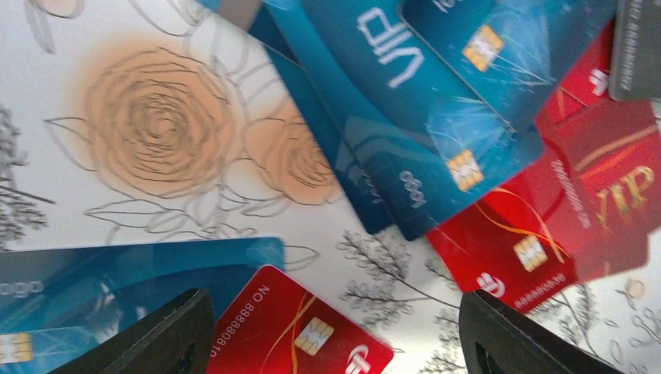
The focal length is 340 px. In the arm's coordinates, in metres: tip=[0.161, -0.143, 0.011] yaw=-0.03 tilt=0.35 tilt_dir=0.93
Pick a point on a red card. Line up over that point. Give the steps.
Red card: at (283, 334)
Spot straight below the gripper: (332, 292)
Offset right in the image ≈ -0.016 m
Offset up in the image ≈ -0.012 m
Image right, in the arm's axes = (cos(yaw), sin(yaw)) = (cos(-0.03), sin(-0.03)) = (1.000, -0.030)
Image up, in the arm's axes = (-sin(yaw), cos(yaw)) = (0.030, 1.000)
Move = offset right × image right + offset up × image up = -0.016 × (1.000, -0.030) + (-0.012) × (0.030, 1.000) = (-0.016, -0.012) m
Target = tip + move = (0.161, -0.143) + (-0.016, -0.012) = (0.145, -0.155) m
Distance to move = √((-0.016)² + (-0.012)²) = 0.02000 m
Lined up before the move (within 0.02 m)? 0.02000 ≥ 0.02, so no
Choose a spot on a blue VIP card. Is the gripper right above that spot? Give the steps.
Blue VIP card: at (513, 43)
Spot straight below the gripper: (332, 292)
Offset right in the image ≈ 0.054 m
Offset up in the image ≈ 0.074 m
Image right, in the arm's axes = (cos(yaw), sin(yaw)) = (cos(-0.03), sin(-0.03)) = (1.000, -0.030)
Image up, in the arm's axes = (-sin(yaw), cos(yaw)) = (0.030, 1.000)
Move = offset right × image right + offset up × image up = 0.054 × (1.000, -0.030) + 0.074 × (0.030, 1.000) = (0.056, 0.072) m
Target = tip + move = (0.161, -0.143) + (0.056, 0.072) = (0.217, -0.071) m
Distance to move = √(0.056² + 0.072²) = 0.091 m
Lined up (within 0.02 m)? 0.091 ≥ 0.02, so no
